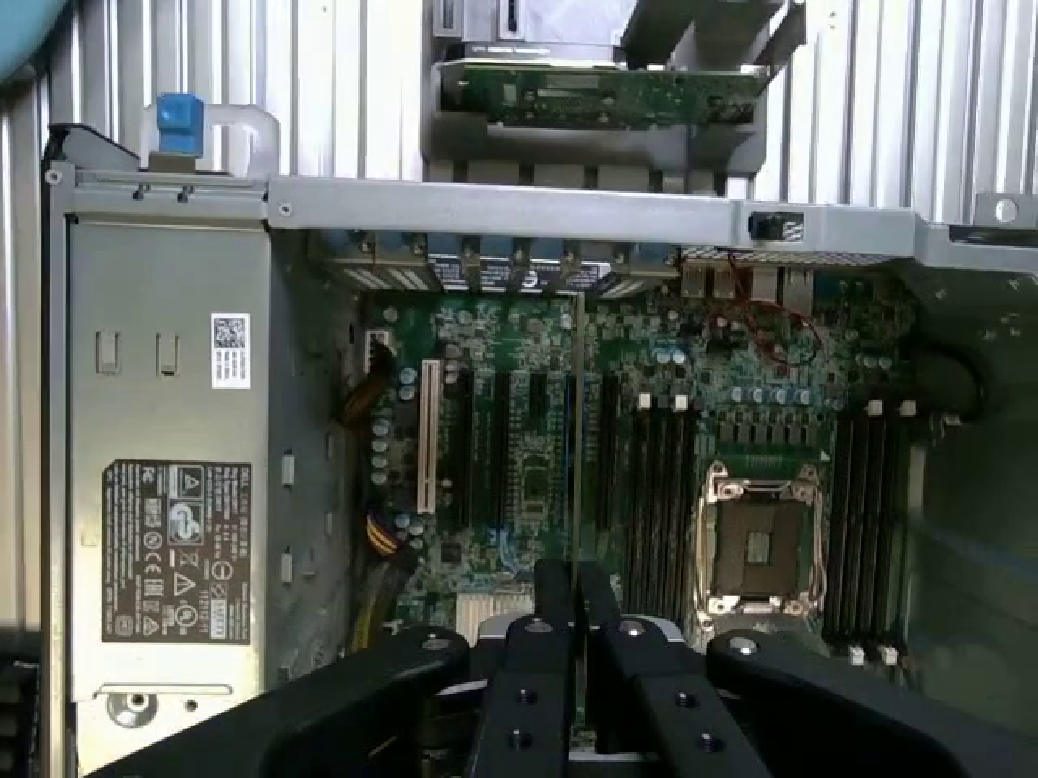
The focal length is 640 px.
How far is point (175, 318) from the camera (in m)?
0.215
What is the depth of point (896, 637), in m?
0.389
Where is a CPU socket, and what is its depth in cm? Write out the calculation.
Location: (758, 576)
Opposite edges: (695, 550), (823, 556)
Size in the image = sqrt((823 - 695)^2 + (556 - 550)^2) = 128 px
Real size: about 8.0 cm
Depth = focal length * real size / size in the image = 640 * 8.0 / 128 = 40.0 cm
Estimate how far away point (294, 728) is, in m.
0.079
